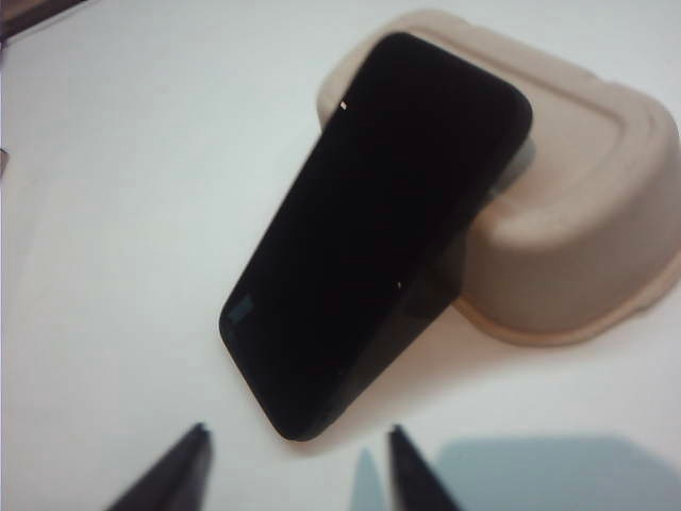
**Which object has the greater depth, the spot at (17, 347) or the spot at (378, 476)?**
spot at (17, 347)

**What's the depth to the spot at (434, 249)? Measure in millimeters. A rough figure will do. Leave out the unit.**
174

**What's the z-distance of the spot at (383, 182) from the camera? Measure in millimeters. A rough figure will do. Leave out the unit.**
187

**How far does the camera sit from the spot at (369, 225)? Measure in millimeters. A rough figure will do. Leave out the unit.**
189

